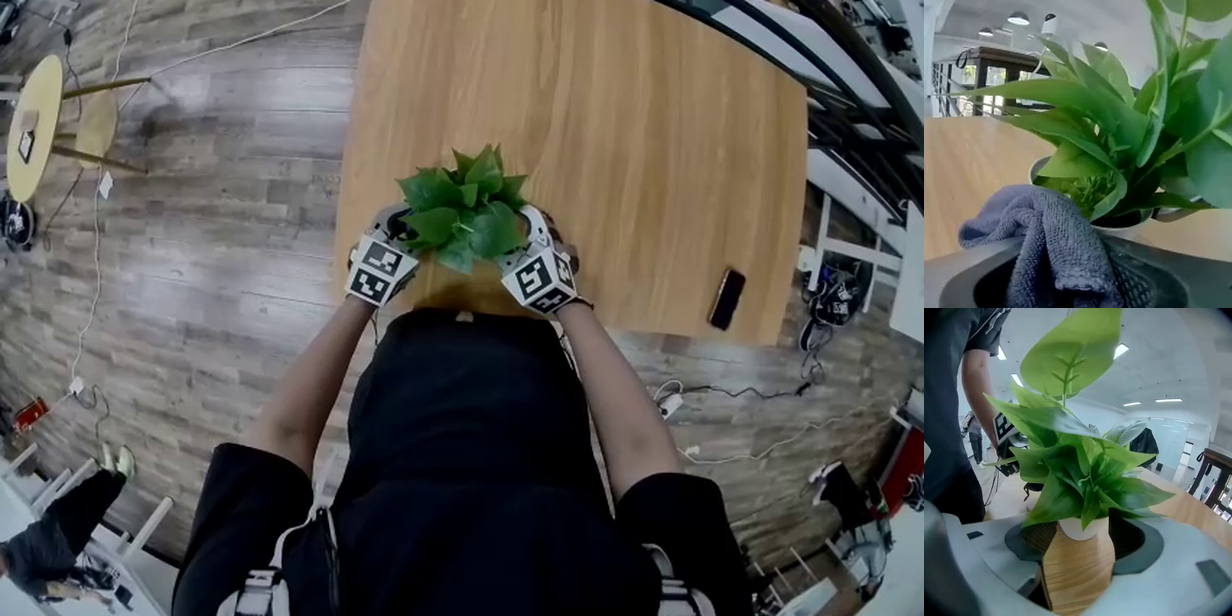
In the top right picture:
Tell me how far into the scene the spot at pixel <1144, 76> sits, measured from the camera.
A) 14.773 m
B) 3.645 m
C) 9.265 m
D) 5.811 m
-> D)
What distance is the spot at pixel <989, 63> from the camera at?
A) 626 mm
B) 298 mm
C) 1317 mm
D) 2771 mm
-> A)
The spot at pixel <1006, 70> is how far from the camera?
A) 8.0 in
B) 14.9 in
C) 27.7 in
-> C)
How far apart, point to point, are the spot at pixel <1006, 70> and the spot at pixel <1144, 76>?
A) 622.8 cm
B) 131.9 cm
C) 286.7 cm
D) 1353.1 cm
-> A)
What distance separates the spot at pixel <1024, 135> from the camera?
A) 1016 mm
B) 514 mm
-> B)
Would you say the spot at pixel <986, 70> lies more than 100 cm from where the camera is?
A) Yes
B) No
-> B)
